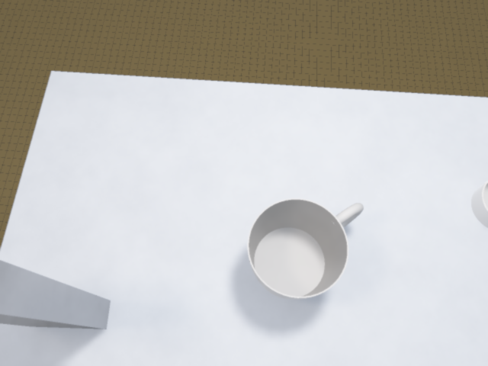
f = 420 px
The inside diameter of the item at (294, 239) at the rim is 0.090 m.
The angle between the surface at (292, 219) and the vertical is 7°.
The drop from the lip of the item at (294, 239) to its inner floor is 0.074 m.
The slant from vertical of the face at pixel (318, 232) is 7°.
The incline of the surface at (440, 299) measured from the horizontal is 0°.
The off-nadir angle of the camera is 22°.
